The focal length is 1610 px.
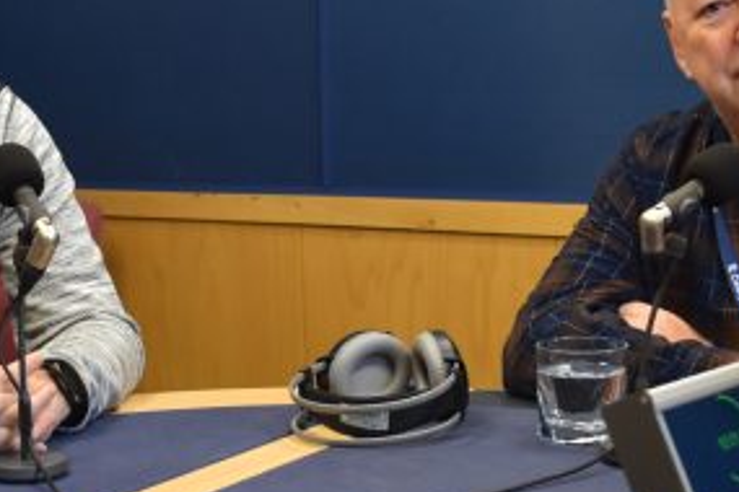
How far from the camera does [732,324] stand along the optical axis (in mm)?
2310

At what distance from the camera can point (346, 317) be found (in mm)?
4226

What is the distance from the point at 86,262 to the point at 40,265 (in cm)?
62

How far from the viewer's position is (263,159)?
4.37m

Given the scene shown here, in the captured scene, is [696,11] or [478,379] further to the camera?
[478,379]

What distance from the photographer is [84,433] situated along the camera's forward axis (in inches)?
80.7

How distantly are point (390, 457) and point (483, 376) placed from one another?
2.19 m

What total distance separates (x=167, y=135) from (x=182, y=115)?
0.09 m

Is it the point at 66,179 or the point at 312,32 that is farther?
the point at 312,32

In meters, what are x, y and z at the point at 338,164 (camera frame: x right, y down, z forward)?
(-0.08, -0.22, 4.25)

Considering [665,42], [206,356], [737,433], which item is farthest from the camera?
[206,356]

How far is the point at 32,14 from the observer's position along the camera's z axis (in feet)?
15.7

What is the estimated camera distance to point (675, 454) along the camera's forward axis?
4.24 feet

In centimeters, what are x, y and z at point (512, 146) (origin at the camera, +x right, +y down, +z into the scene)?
(35, -24, 395)

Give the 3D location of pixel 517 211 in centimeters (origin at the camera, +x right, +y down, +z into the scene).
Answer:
(35, -8, 389)

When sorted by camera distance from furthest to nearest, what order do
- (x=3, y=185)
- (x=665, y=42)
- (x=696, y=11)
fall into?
(x=665, y=42)
(x=696, y=11)
(x=3, y=185)

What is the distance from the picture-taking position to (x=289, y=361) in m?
4.35

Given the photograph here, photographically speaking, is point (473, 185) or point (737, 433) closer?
point (737, 433)

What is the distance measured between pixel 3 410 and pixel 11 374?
0.11 metres

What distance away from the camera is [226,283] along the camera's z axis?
445 centimetres

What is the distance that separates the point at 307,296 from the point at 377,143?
46cm

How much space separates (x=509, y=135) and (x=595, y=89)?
0.26 metres

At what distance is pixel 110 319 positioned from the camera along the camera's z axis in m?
2.26
